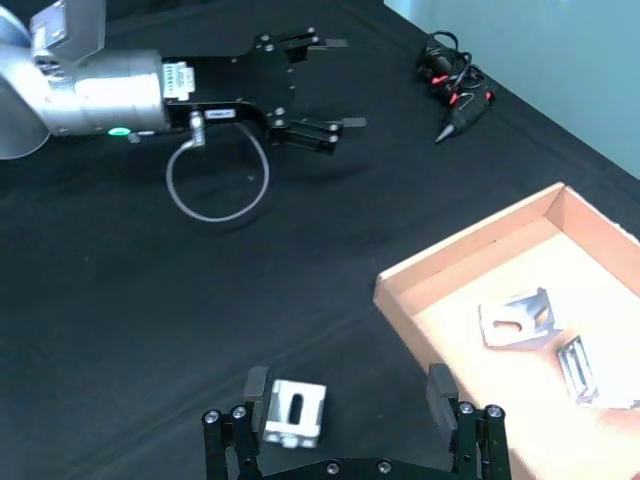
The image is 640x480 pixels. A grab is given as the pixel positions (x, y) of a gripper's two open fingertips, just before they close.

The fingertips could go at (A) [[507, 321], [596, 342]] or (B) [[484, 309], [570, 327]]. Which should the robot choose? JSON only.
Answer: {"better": "B", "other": "blocked"}

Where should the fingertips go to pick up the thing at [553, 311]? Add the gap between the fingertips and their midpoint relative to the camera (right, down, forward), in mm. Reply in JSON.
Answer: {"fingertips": [[508, 285], [549, 363]], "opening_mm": 64, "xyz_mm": [157, 61, 295]}

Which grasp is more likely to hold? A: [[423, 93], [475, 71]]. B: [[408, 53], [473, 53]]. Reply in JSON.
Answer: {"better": "A", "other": "off_balance"}

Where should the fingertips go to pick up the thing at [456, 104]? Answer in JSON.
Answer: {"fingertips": [[423, 87], [492, 86]]}

